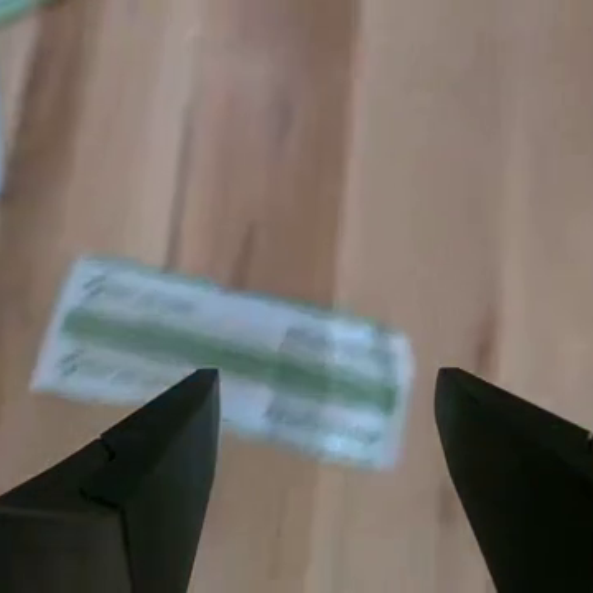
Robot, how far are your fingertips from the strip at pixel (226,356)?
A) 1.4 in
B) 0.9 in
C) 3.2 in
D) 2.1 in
A) 1.4 in

